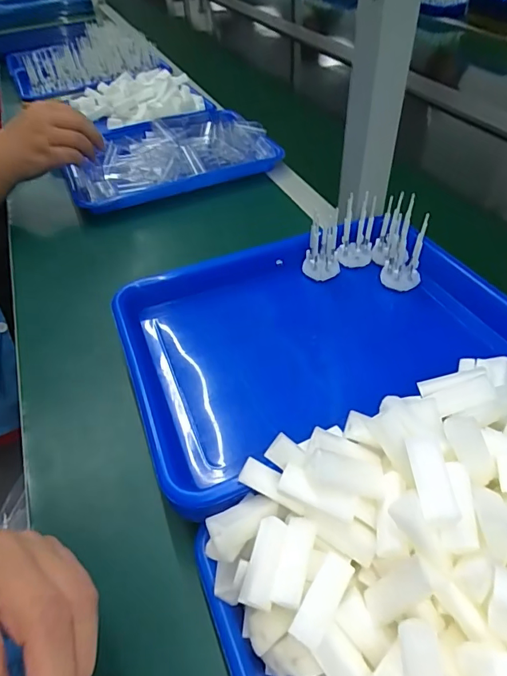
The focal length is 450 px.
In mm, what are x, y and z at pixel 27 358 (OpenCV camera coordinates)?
(-239, 22, 472)

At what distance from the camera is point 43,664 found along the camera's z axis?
16.7 cm

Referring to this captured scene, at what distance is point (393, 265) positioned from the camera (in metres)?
0.457

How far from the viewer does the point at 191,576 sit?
0.334m

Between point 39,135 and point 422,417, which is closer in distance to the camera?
point 422,417

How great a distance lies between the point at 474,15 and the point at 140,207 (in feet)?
4.978

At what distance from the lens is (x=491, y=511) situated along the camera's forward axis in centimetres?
24.8

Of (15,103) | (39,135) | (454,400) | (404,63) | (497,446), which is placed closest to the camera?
(497,446)

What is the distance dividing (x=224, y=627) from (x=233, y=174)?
0.632m

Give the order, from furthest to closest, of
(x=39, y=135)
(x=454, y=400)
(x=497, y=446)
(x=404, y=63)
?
(x=39, y=135), (x=404, y=63), (x=454, y=400), (x=497, y=446)

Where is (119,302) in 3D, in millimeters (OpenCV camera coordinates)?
(-129, -35, 430)

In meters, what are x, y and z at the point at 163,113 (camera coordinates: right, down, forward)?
(-0.173, -0.433, 0.860)

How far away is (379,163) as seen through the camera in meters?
0.516

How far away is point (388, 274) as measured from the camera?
46.0 cm

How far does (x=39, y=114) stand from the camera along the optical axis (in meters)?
0.636

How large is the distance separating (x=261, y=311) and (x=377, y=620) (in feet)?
1.024

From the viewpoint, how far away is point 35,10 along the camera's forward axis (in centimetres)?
147.4

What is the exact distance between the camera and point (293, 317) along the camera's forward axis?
488 mm

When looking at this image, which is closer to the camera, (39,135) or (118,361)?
(118,361)

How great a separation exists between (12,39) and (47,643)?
5.428ft

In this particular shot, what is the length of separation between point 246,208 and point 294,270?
0.853 ft

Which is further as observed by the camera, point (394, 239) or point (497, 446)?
point (394, 239)

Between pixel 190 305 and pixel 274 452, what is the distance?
0.234m
